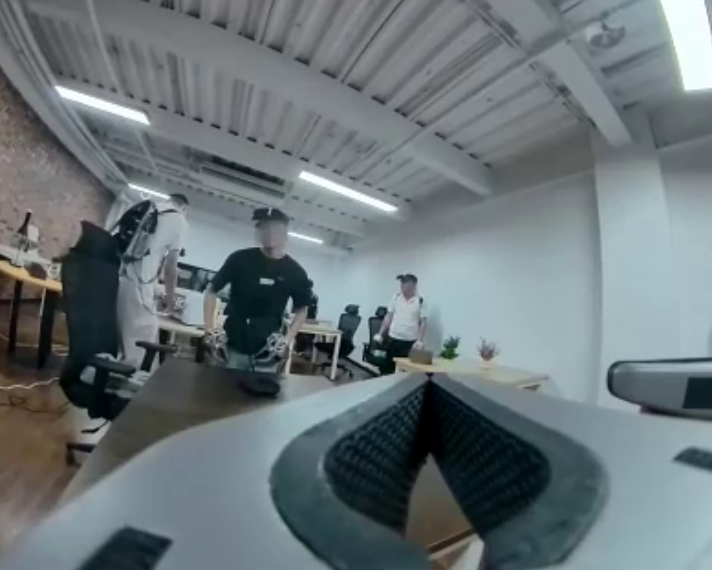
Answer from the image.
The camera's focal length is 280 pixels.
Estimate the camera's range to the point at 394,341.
3.415m

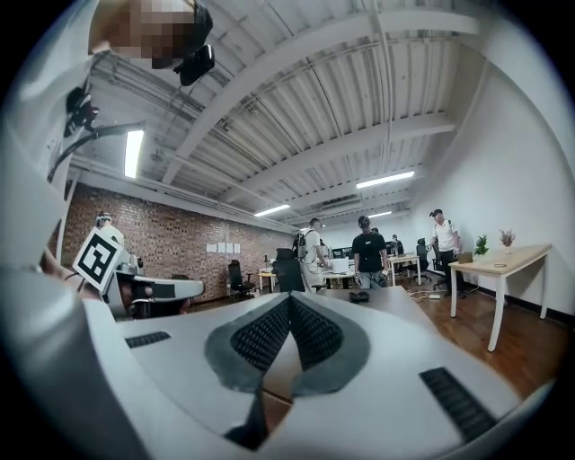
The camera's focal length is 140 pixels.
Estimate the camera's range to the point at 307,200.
4.040m

